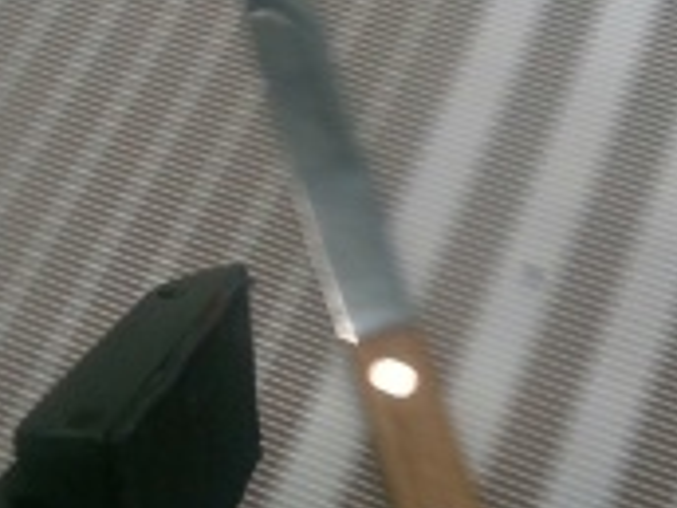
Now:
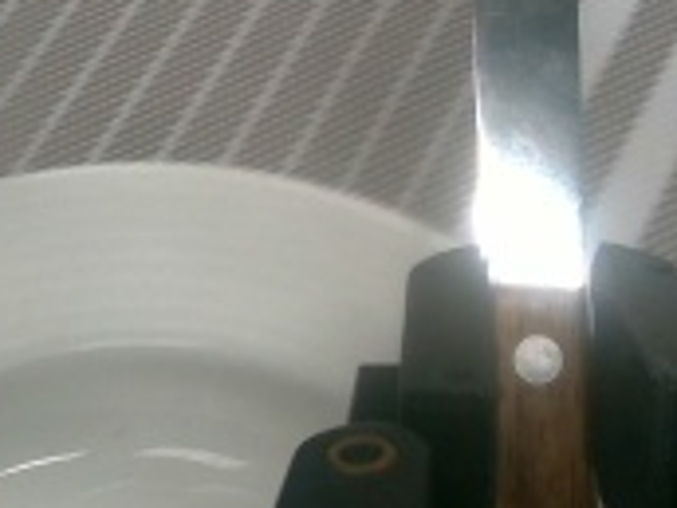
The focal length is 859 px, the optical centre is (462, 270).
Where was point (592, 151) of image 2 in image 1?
[429, 364]
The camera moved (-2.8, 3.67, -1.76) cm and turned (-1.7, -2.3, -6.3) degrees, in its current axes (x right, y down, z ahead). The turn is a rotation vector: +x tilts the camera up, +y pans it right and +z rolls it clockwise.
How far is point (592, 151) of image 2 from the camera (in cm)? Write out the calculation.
Match in image 1: (429, 364)
Lens distortion: small
With the camera's turn undone = (429, 364) rotated by (1.7, 2.3, 6.3) degrees = (455, 336)
Parallax in y = 336 - 151 = 185 px
Pixels from centre = 336 - 270 = 66 px
Depth = (focal length × move down - pixels from centre × move ahead) / parallax = (859 × 3.67 - 66 × (-1.76)) / 185 = (3152.53 - (-116.16)) / 185 = 3268.69 / 185 = 17.7 cm
